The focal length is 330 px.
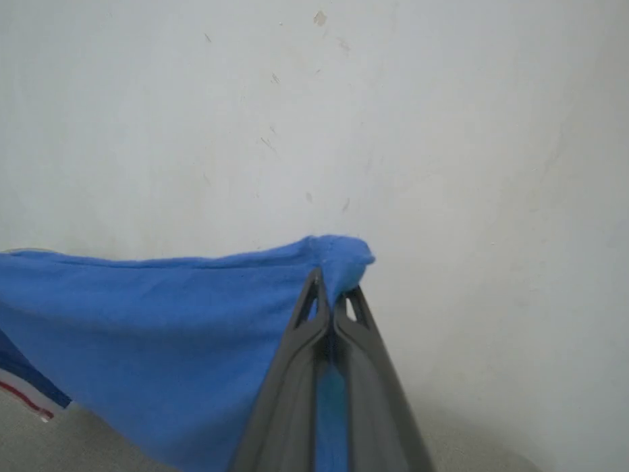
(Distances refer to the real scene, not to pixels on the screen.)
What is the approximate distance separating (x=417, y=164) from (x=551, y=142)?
158mm

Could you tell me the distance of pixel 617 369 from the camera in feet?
1.337

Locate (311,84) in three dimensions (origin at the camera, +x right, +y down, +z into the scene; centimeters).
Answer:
(-0.4, -21.4, 49.0)

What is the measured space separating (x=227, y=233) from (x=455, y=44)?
1.557 feet

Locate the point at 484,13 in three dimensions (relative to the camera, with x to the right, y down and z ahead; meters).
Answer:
(0.192, -0.252, 0.377)

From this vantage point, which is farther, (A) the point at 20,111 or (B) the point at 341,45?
(A) the point at 20,111

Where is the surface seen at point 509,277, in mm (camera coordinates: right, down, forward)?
(272, 57, 443)

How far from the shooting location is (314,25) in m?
0.462

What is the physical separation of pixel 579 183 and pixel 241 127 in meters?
0.483

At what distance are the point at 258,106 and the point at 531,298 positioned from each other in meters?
0.492

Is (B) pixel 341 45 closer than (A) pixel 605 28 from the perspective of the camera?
No

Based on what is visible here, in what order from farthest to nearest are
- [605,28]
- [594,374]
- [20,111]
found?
[20,111]
[594,374]
[605,28]

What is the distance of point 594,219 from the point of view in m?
0.379

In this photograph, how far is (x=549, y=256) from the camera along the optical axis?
16.25 inches

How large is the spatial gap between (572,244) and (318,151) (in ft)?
1.202

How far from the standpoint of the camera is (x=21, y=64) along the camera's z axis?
2.501ft

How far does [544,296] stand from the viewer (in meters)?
0.429

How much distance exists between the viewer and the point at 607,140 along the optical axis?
0.356 m

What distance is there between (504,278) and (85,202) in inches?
35.66

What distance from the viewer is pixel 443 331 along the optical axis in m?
0.512

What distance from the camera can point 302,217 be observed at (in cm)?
56.8

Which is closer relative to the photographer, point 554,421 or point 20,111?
point 554,421

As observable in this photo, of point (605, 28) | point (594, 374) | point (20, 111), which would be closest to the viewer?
point (605, 28)
